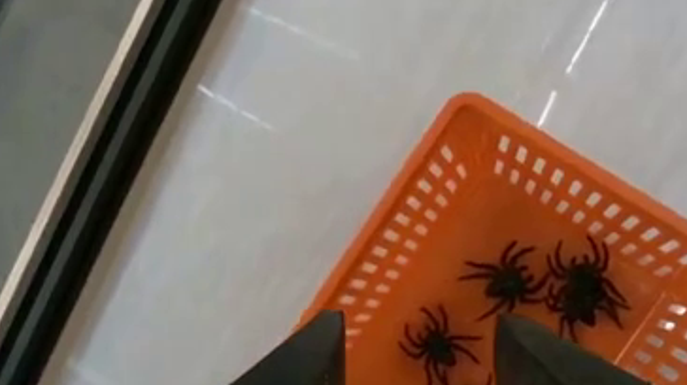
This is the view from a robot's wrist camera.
The spider at pixel [584, 293] has a depth from the camera of 23.3 cm.
In the pointing direction, the distance still to close between the jaws and the orange tray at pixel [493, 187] is 14.0 cm.
Horizontally, the spider at pixel [584, 293] is offset from the gripper to the right.
